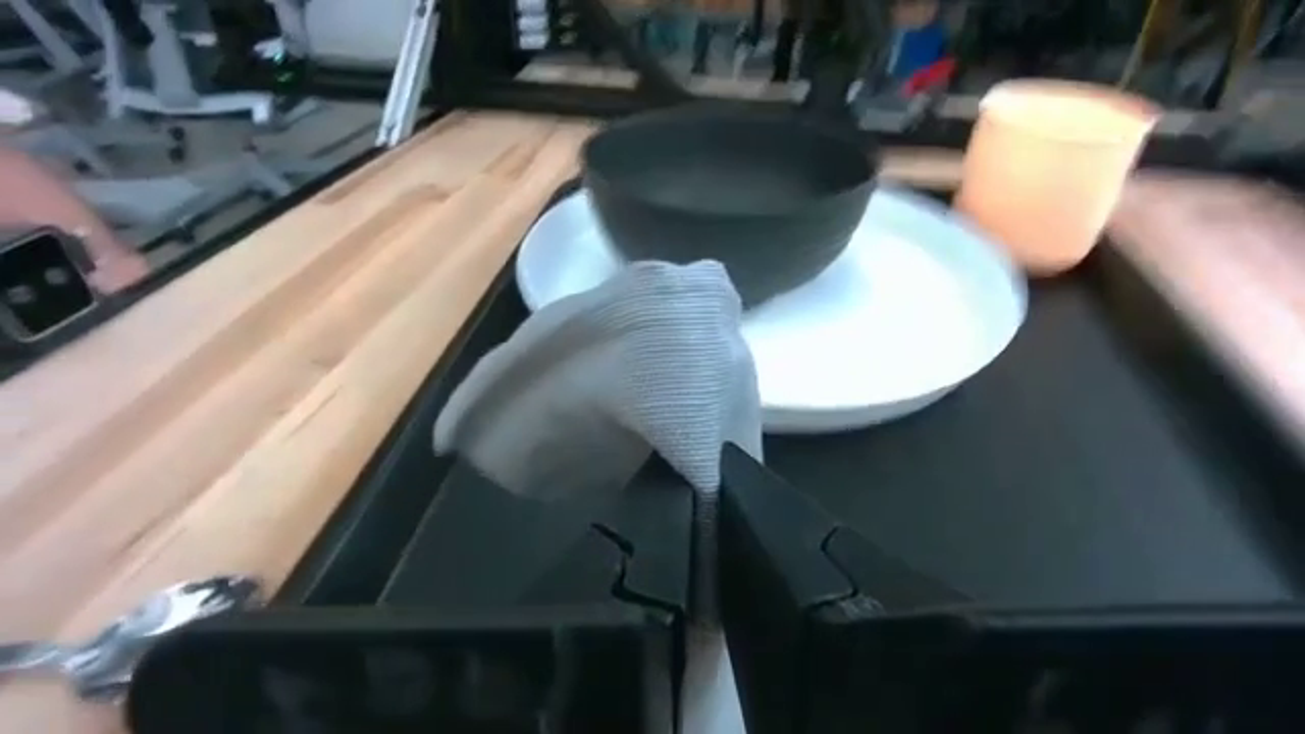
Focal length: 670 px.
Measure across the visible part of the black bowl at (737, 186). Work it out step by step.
Physical size ≈ 14.5 cm
Edge pixels: (594, 138), (849, 238)
Size in the image = √((849 − 594)² + (238 − 138)²) = 274 px
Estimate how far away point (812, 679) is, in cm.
6.2
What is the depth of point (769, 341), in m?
0.333
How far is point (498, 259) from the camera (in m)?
0.418
